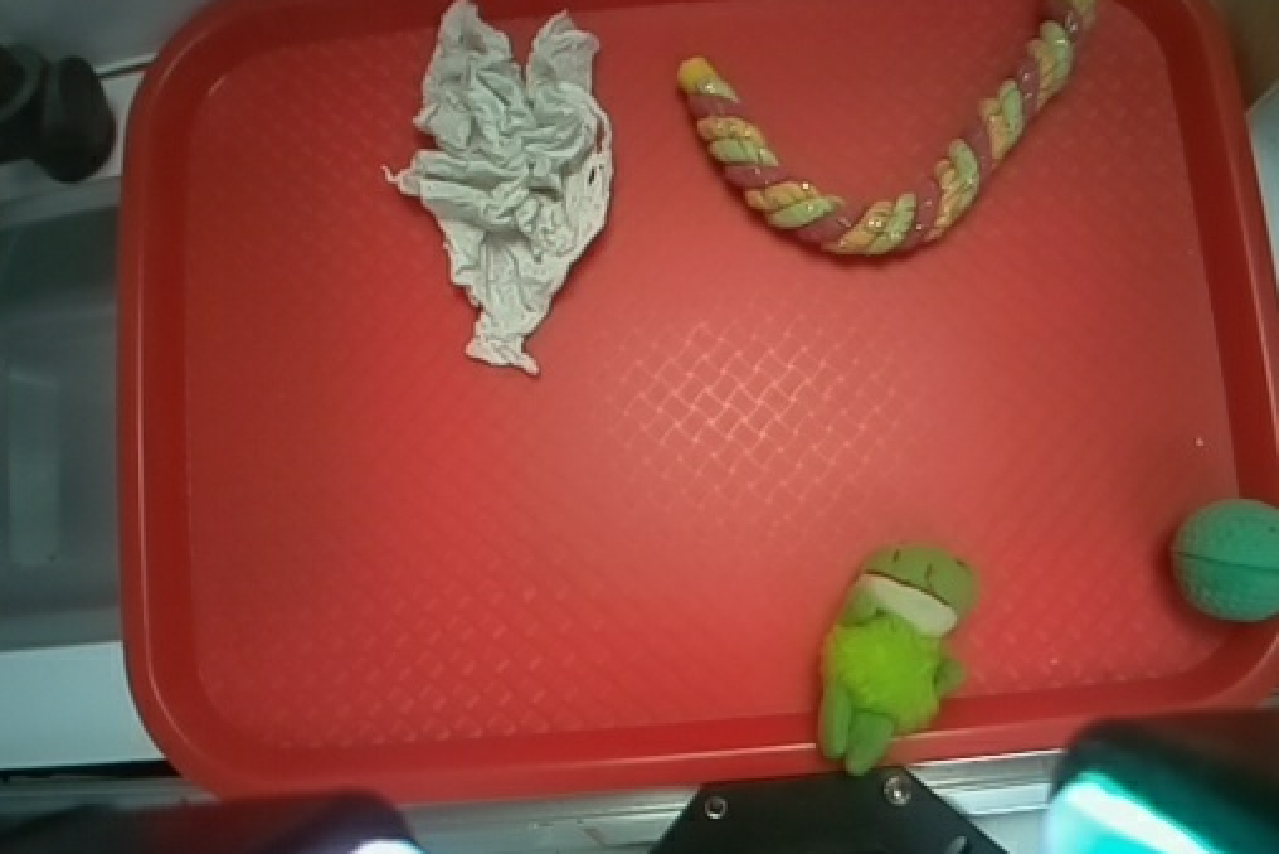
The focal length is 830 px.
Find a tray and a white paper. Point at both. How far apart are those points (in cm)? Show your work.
Tray: at (749, 437), depth: about 29.1 cm
White paper: at (509, 177), depth: about 29.2 cm
Offset in the image plane: about 12.7 cm
Depth offset = 29.2 - 29.1 = 0.1 cm
Distance = sqrt(offset in the image plane^2 + depth offset^2) = sqrt(12.7^2 + 0.1^2) = 12.7 cm
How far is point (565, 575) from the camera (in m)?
0.29
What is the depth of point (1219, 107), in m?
0.28
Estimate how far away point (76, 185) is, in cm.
30.2
